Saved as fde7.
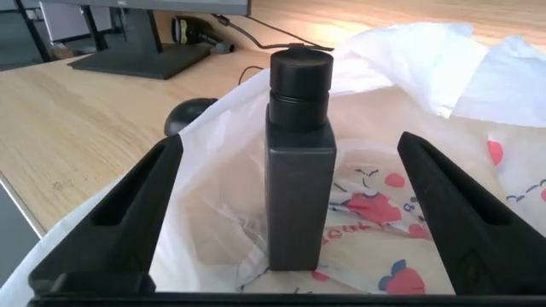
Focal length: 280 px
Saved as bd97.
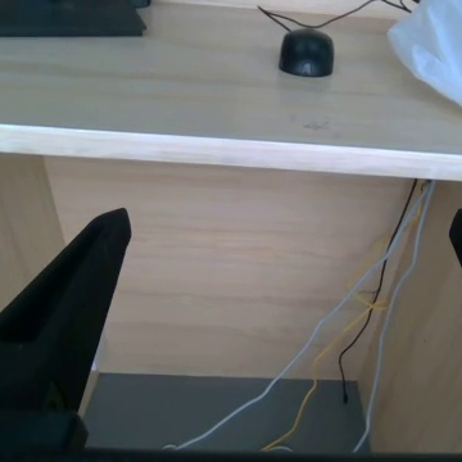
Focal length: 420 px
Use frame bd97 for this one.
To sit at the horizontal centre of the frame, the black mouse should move left.
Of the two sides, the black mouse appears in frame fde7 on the left.
